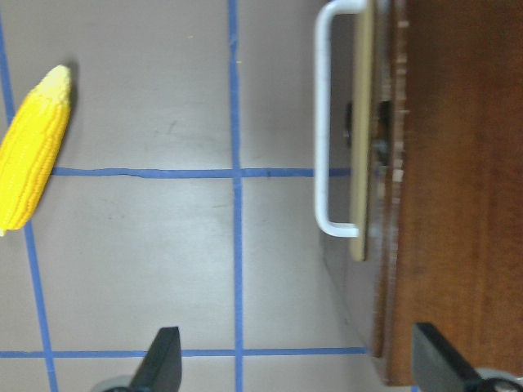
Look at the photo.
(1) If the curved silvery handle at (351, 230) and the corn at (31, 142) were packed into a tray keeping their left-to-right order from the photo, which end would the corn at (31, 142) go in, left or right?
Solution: left
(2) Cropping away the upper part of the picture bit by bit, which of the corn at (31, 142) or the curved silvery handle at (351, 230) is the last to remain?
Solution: the curved silvery handle
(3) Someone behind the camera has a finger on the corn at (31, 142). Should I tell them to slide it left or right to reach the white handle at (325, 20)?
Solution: right
